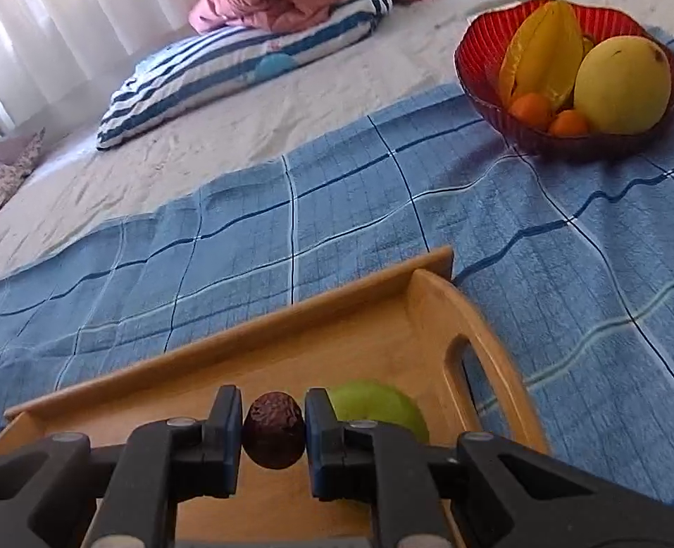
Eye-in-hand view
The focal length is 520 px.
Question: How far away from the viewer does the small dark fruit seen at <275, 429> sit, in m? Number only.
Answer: 0.119

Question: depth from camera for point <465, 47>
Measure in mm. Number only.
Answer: 470

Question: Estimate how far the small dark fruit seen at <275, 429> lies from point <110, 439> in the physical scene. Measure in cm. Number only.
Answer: 27.0

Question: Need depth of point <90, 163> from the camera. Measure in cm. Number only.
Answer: 110.9

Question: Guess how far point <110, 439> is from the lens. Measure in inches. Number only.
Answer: 13.1

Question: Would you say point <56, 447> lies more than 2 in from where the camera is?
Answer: Yes

